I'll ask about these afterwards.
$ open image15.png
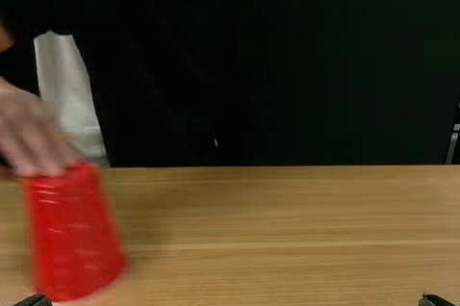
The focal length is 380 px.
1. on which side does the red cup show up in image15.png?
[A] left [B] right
A
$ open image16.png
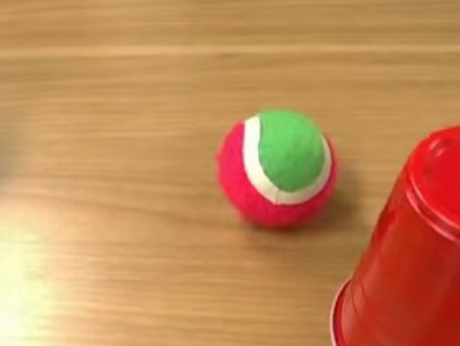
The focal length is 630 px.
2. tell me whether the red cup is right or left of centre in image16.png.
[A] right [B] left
A
